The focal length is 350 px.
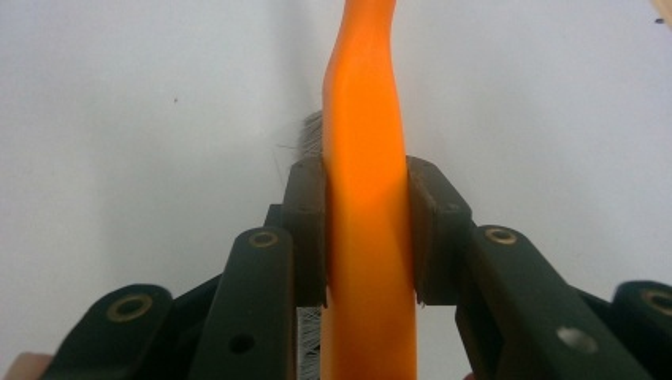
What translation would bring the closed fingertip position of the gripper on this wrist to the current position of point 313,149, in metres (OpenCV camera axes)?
(-0.020, -0.026, 0.054)

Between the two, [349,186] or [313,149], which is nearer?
[349,186]

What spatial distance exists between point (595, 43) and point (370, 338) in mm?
225

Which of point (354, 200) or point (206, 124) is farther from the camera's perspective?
point (206, 124)

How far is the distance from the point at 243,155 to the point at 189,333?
0.110 meters

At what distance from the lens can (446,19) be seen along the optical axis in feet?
0.648

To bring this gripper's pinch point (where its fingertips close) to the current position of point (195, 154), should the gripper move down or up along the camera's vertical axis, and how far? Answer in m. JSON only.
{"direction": "up", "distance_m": 0.023}

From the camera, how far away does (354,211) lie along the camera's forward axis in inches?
3.42

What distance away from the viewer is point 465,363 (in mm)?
145

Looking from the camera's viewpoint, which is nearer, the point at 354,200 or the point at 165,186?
the point at 354,200

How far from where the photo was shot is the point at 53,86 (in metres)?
0.166

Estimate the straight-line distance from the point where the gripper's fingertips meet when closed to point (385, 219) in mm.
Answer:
25

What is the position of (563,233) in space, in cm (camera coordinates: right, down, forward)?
(11.1, 2.1, 16.6)

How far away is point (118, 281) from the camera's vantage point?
0.143 metres

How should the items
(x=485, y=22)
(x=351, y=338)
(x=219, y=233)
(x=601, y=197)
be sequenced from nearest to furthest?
(x=351, y=338) → (x=219, y=233) → (x=601, y=197) → (x=485, y=22)

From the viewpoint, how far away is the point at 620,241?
0.549 ft

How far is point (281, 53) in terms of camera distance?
182 mm

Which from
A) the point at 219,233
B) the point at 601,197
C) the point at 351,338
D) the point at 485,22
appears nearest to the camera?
the point at 351,338

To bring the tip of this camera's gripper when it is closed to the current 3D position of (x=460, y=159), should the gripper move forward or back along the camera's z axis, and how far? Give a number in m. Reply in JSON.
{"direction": "forward", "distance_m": 0.060}

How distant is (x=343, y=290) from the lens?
0.084 m

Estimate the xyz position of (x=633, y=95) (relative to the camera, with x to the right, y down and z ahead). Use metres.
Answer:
(0.168, -0.053, 0.193)

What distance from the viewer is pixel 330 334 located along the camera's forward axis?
0.281 feet

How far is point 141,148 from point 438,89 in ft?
0.496

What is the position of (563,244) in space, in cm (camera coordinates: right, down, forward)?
(11.0, 2.6, 16.4)

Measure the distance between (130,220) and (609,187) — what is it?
23.2 cm

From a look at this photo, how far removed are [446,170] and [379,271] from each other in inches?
3.96

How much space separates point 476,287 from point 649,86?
0.697 ft
